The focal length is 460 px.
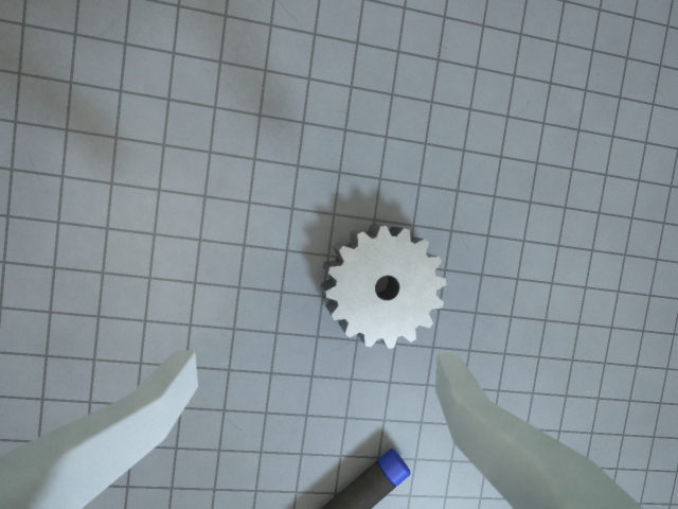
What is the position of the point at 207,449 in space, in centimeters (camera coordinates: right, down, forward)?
(-6.2, 9.2, 21.6)

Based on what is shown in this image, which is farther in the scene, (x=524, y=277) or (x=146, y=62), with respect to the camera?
(x=524, y=277)

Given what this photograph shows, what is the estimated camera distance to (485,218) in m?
0.23

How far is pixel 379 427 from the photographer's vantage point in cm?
23.0

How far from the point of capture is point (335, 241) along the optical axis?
217 millimetres

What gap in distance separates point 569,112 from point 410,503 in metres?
0.21

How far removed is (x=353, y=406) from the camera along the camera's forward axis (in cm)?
22.6

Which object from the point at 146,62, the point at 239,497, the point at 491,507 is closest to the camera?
the point at 146,62

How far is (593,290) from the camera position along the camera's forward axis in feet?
0.79

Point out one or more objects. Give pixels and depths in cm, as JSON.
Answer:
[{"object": "gear", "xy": [399, 293], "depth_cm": 20.4}]

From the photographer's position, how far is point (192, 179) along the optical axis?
0.20 meters

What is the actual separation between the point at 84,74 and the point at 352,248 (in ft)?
0.44

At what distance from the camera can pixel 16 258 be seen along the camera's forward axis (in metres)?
0.20

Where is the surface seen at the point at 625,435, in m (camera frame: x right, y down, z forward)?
(0.159, 0.100, 0.253)

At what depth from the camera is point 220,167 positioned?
0.20m

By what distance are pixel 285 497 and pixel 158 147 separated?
17.6 centimetres

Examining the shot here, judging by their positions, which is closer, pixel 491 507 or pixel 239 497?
pixel 239 497

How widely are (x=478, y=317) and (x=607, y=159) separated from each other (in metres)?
0.10
